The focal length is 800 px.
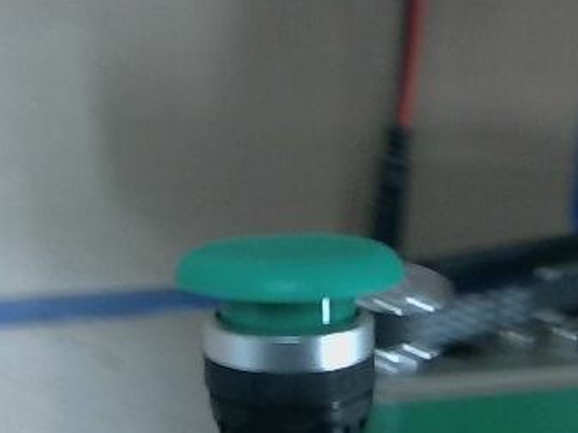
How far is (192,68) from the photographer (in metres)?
0.237

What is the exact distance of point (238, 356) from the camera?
0.462ft

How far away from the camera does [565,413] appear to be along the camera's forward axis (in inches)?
8.33

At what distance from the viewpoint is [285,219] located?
25.8cm

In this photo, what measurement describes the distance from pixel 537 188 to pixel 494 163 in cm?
1.8

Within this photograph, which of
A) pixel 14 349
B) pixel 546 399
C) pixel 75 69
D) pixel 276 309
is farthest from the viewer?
pixel 14 349

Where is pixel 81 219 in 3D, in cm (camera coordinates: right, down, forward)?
(-6.5, 0.1, 24.6)

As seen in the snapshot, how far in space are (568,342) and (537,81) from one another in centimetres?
8.7

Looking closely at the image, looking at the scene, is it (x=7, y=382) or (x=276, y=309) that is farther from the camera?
(x=7, y=382)

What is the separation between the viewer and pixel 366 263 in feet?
0.482

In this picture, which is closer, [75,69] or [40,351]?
[75,69]

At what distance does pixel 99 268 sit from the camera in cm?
25.2

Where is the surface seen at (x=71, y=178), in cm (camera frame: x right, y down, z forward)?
(-6.7, -1.2, 24.1)

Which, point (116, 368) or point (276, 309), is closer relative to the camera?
point (276, 309)

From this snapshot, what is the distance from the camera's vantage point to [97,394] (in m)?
0.265

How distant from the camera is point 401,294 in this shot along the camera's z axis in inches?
7.80

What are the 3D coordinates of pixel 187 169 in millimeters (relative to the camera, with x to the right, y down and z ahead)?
(-32, -14, 247)

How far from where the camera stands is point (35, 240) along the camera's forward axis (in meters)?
0.245

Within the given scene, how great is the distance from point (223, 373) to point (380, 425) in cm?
7.2

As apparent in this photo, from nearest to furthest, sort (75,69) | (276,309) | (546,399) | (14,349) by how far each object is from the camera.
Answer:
(276,309) → (546,399) → (75,69) → (14,349)

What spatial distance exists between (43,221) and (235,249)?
11.3 centimetres

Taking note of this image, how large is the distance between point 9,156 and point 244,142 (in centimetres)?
7.1
